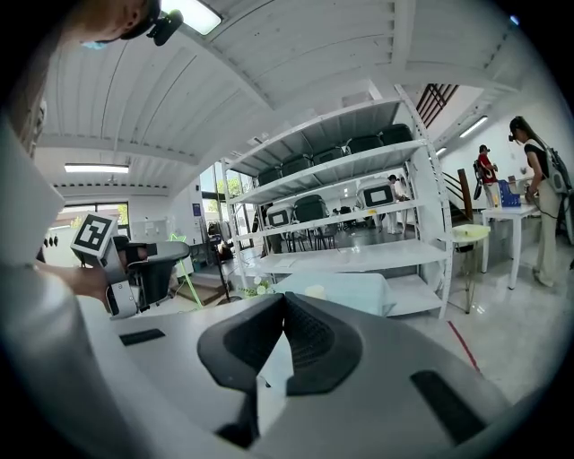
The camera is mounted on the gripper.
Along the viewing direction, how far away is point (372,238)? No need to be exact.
I'd say 3.3 m.
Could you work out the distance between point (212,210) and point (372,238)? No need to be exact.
About 5.9 m.
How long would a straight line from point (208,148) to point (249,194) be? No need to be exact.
Looks like 2.1 m.
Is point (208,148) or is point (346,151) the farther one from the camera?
It's point (208,148).
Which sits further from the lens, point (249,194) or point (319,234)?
Point (319,234) is deeper.
